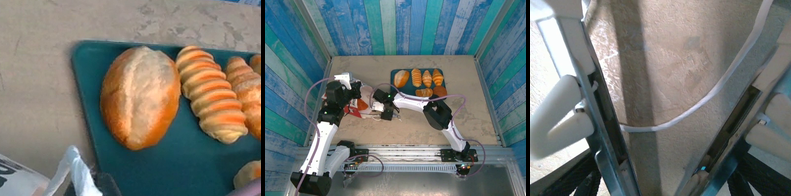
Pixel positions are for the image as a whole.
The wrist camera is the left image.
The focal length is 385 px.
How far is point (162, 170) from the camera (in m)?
0.440
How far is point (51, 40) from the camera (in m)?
0.517
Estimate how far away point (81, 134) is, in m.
0.437
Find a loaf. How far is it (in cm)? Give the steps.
Pixel: (140, 96)
Endpoints: (104, 76), (174, 117)
Apparent span = sqrt((174 - 104)^2 + (117 - 76)^2) = 81 px
Real span ≈ 9.4 cm
Distance from the camera = focal length * real span / apparent span = 385 * 9.4 / 81 = 44.7 cm
